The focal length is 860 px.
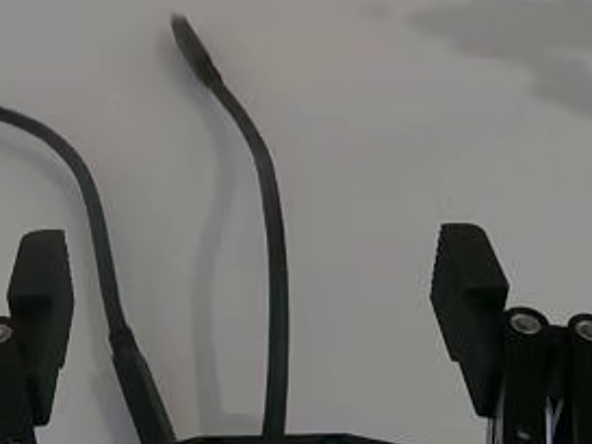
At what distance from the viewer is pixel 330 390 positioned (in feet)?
0.766

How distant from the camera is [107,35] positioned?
13.53 inches

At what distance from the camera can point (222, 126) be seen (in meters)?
0.306

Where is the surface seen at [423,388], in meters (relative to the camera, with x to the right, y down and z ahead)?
(0.034, 0.044, 0.235)

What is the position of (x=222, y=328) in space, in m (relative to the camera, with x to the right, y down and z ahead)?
(-0.022, 0.030, 0.247)

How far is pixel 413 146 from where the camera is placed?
0.298 metres

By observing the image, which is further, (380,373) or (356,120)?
(356,120)

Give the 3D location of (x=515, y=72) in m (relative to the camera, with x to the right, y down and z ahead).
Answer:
(0.081, -0.056, 0.324)

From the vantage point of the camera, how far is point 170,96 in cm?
31.8

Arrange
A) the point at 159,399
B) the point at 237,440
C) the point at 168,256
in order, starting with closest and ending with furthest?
the point at 237,440 → the point at 159,399 → the point at 168,256

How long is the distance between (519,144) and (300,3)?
0.379 ft

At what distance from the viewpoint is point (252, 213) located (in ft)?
0.911

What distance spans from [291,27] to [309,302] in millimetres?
138

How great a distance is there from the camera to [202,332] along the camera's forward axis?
247 mm

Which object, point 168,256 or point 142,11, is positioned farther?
point 142,11

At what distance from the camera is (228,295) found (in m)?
0.255

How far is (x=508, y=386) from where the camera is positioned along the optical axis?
0.143m

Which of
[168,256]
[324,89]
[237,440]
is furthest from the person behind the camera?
[324,89]

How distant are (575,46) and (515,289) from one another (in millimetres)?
125

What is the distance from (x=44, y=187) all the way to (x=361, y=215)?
0.107 meters

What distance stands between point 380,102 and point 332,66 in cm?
2.8

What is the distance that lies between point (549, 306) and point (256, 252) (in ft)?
0.286

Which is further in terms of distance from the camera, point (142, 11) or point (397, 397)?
point (142, 11)
